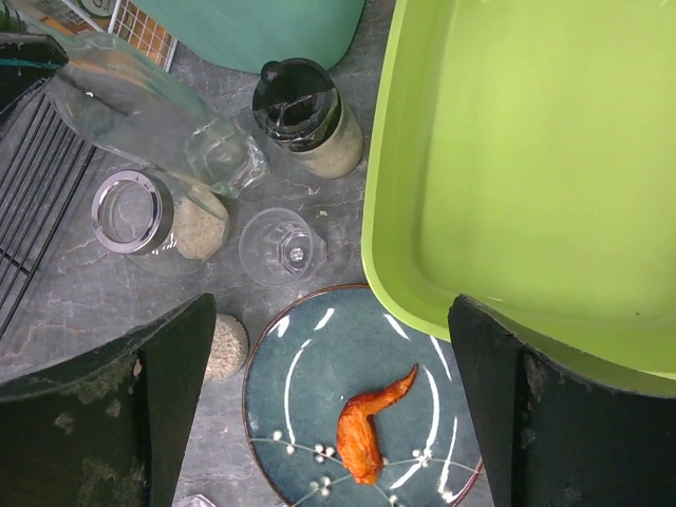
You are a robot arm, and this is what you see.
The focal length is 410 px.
If the gripper visits the jar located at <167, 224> and then comes home, is the outward part of the trip rightward as seen from the wrist camera? no
Would shoving the lime-green tub located at <522, 182> leftward bring it closer to the middle of the picture? yes
Suppose the image is cut in two down the middle and only the left piece is saved. Is the part of the lime-green tub located at <522, 182> in the saved piece? no
Compared with the right side of the image, does the left side show less or more of the jar? more
